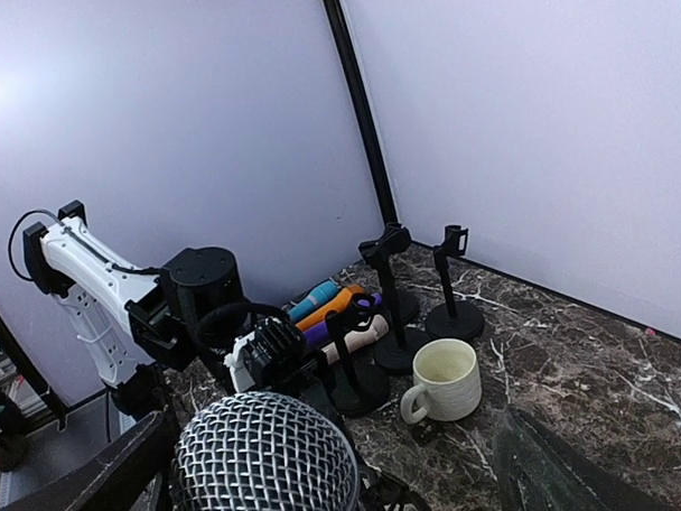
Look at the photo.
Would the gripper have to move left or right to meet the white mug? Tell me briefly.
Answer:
Right, I think.
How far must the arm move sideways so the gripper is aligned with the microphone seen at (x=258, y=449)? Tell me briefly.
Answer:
About 1.9 cm to the left, I think.
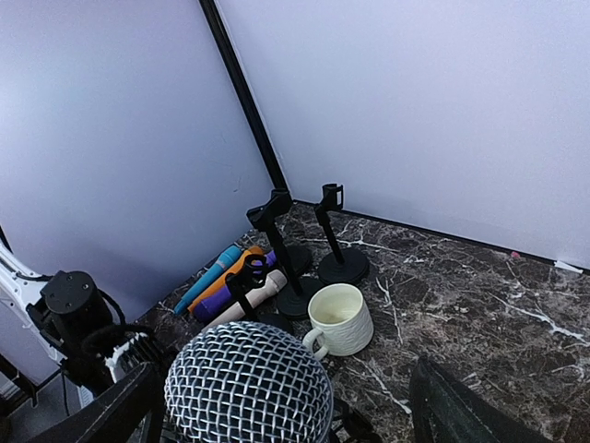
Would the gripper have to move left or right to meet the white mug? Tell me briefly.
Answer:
Right, I think.
